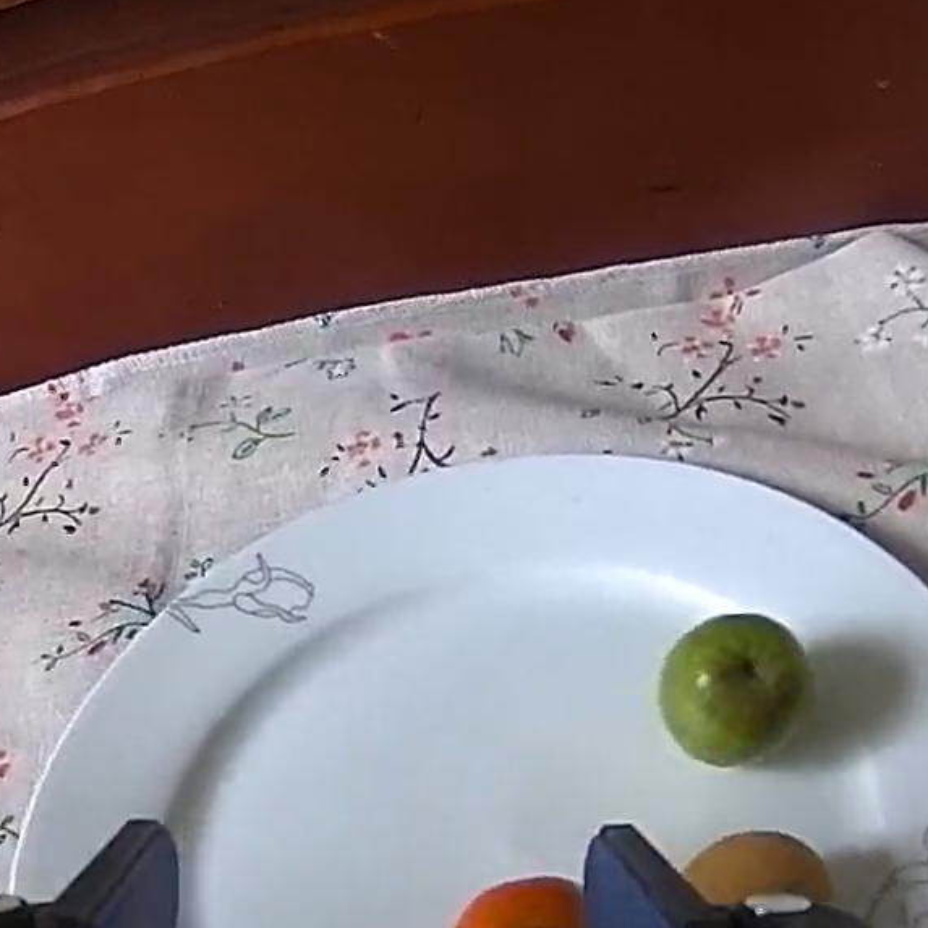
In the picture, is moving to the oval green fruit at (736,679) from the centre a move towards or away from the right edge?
Towards
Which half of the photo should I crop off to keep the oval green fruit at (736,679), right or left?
Left
